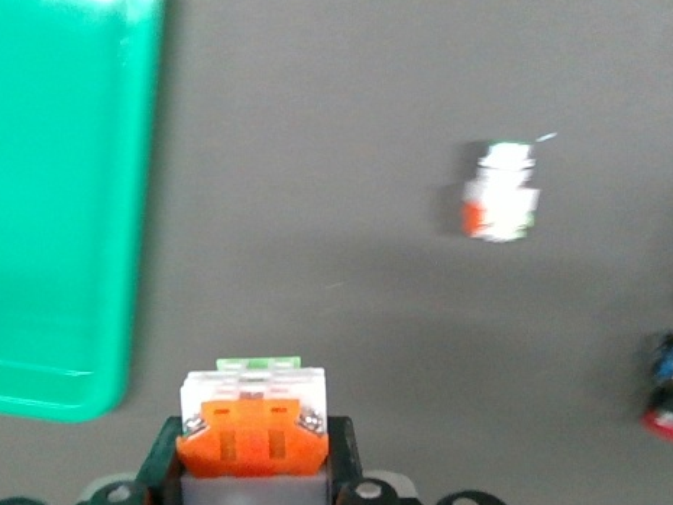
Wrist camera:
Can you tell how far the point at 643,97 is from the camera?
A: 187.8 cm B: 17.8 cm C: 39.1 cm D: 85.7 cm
C

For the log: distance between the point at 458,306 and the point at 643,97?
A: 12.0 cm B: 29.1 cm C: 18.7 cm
C

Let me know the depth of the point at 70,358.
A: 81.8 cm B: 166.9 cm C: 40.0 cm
C

